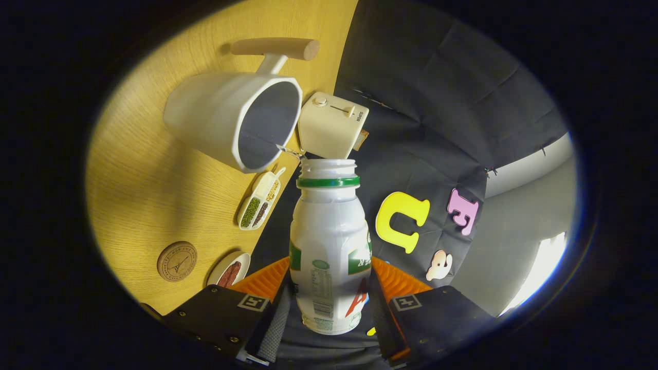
distance from camera to the spot at (359, 240) = 10 cm
depth at the spot at (213, 169) = 20 cm
the spot at (277, 164) camera distance = 42 cm
the spot at (325, 79) distance from lens = 38 cm
